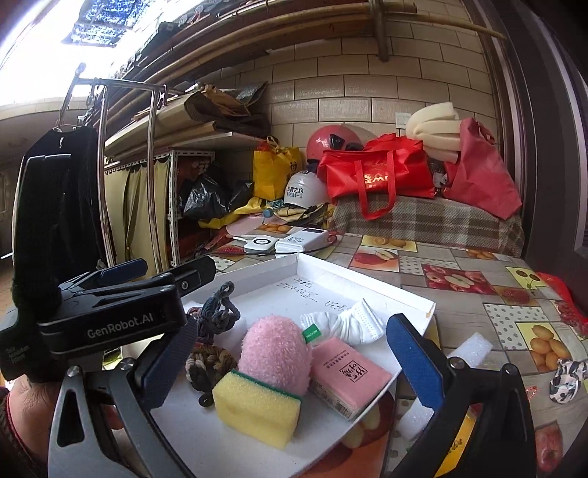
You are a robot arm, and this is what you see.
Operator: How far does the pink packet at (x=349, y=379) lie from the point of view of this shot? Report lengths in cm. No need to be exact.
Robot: 15 cm
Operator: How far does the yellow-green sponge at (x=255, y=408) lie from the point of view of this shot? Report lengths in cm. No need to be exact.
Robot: 11 cm
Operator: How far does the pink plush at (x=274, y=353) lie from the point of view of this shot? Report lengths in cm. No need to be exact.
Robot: 15 cm
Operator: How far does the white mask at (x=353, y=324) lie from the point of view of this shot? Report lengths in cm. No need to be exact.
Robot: 22 cm
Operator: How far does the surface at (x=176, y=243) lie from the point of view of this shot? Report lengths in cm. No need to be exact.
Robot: 103 cm
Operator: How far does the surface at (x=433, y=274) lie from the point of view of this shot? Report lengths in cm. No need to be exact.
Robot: 39 cm
